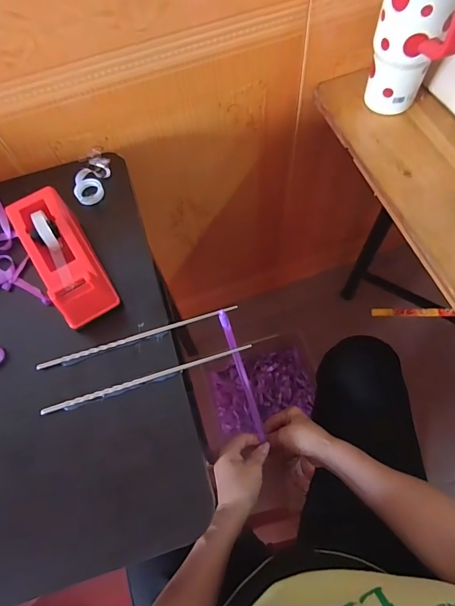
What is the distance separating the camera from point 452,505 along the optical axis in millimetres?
392

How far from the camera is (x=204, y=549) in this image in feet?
1.411

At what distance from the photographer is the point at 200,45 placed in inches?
18.87

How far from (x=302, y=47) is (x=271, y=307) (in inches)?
32.15

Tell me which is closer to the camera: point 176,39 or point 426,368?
point 176,39

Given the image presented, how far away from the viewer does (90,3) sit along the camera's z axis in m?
0.402

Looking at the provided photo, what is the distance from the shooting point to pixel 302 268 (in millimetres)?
1182

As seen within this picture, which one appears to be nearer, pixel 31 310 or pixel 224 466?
pixel 31 310

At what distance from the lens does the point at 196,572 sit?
0.410 metres

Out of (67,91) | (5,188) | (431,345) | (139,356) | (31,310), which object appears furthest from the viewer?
(431,345)

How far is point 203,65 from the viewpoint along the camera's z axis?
50.4cm

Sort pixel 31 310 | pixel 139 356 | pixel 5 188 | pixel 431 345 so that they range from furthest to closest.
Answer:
1. pixel 431 345
2. pixel 5 188
3. pixel 31 310
4. pixel 139 356

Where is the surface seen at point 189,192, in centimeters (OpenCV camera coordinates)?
(-7.6, -22.0, 72.3)

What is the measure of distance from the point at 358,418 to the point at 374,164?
1.269ft

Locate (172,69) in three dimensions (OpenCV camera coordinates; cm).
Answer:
(-7.5, -32.0, 49.6)

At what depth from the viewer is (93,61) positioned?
45.7 cm

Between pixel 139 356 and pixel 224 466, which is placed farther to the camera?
pixel 224 466

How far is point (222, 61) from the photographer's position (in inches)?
19.98

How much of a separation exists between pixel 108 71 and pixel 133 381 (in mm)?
402

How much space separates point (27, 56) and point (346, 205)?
752 millimetres

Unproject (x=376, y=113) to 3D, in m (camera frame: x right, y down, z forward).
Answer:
(0.228, -0.289, 0.555)

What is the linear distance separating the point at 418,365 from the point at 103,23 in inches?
41.48

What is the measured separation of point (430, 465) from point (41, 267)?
3.701 ft
